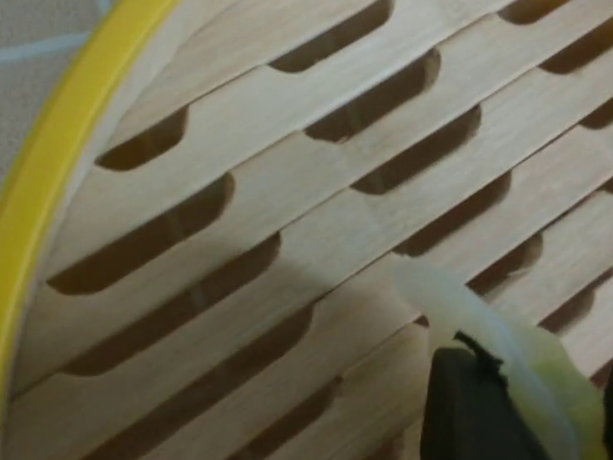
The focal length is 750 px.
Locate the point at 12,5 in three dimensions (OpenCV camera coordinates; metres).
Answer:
(-0.065, -0.050, 0.163)

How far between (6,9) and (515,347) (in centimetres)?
12.6

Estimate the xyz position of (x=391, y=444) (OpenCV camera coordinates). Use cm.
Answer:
(1.4, 3.6, 12.7)

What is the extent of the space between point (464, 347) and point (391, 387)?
0.014 meters

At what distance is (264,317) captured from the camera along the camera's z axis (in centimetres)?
12.8

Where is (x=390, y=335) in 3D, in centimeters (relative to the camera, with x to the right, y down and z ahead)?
(1.4, 1.8, 13.1)

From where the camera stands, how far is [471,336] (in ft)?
0.413

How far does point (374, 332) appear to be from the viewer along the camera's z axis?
0.428ft

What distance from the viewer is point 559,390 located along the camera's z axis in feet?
0.384

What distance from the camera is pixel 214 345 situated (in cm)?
12.4

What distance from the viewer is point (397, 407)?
0.417 feet

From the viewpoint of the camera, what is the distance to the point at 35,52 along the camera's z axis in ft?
0.531

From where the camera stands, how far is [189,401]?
0.121 meters

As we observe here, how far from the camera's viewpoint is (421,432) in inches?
4.91
